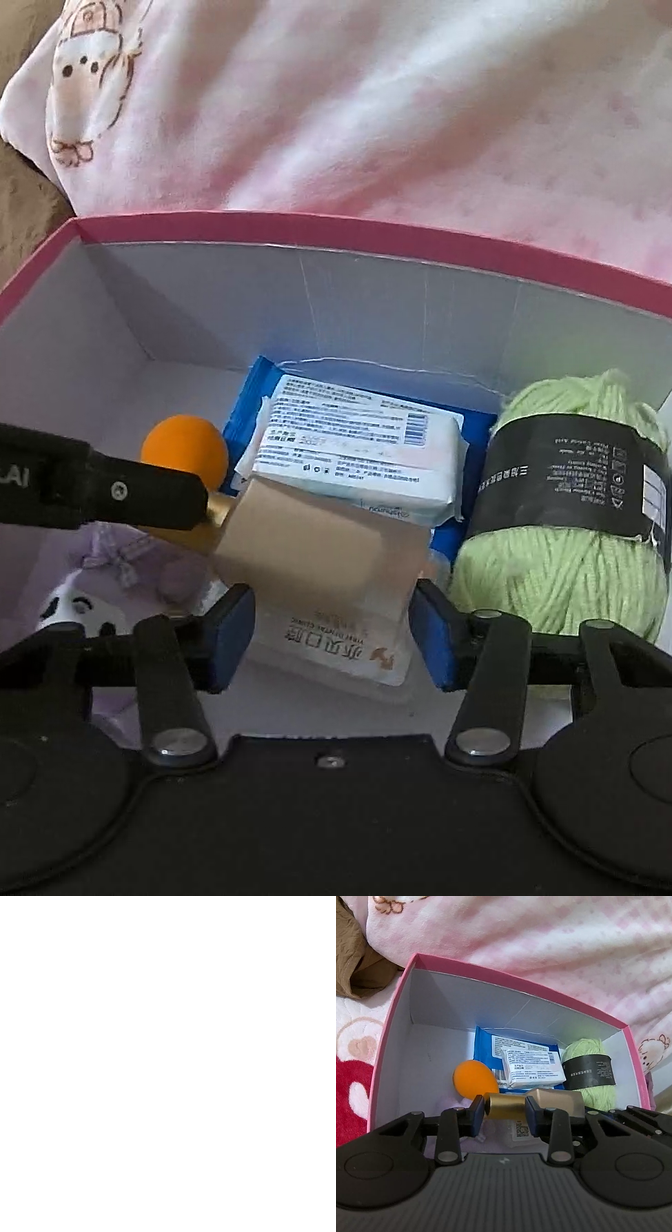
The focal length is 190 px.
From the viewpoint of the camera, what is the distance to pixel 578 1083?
0.761 feet

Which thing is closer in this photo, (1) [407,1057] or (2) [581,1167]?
(2) [581,1167]

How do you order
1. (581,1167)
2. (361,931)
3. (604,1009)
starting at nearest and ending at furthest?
(581,1167), (361,931), (604,1009)

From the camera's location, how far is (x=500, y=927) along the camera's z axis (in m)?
0.165

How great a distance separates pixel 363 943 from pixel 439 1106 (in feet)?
0.692

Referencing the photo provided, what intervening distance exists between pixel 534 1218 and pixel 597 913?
26.1cm

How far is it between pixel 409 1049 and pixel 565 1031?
198mm

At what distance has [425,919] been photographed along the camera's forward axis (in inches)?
5.50

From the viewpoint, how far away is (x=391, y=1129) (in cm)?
7.5

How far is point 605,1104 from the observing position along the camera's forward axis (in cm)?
21.8

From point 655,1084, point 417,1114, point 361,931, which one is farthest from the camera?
point 655,1084

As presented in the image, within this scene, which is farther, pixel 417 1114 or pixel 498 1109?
pixel 498 1109

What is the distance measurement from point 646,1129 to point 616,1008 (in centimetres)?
18.9

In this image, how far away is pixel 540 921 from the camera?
163 mm

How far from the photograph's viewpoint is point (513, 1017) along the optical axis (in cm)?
21.7

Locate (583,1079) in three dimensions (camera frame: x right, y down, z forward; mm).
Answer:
(99, 20, 229)

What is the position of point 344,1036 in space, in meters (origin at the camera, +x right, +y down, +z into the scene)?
(-0.183, -0.029, 0.164)

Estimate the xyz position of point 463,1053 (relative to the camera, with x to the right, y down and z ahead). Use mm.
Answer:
(-48, -12, 229)

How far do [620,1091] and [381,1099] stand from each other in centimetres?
28.2

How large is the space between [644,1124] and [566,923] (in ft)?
0.743

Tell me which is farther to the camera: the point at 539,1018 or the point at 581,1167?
the point at 539,1018

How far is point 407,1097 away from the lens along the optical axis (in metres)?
0.182

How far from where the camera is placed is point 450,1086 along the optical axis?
20.7 cm
